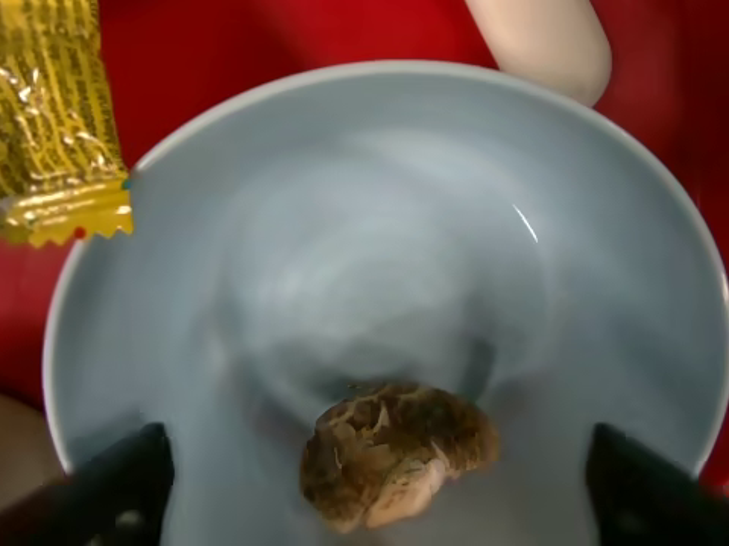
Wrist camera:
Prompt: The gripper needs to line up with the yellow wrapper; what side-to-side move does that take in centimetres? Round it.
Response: left by 5 centimeters

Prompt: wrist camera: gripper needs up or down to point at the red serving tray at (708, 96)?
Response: up

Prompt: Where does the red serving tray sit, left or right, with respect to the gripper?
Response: right

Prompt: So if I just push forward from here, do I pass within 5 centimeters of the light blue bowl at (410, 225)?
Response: yes

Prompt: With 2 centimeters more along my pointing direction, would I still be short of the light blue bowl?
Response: yes

